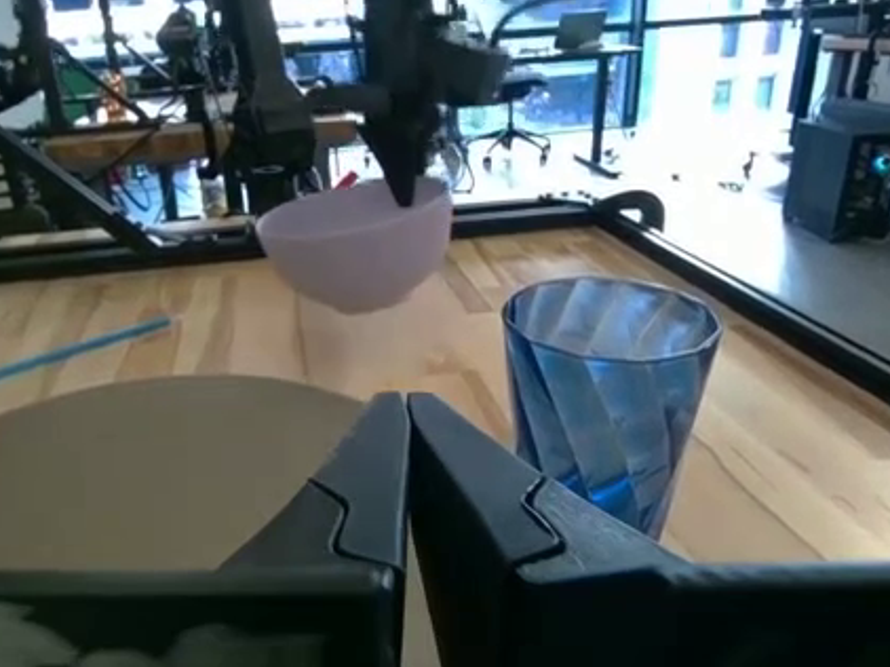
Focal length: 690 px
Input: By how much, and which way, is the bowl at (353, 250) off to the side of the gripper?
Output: I'd say 0.4 in left.
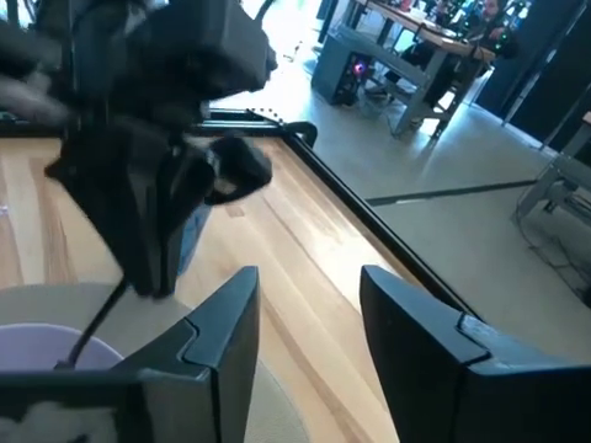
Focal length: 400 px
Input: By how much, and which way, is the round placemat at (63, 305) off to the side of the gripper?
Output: I'd say 8.1 in left.
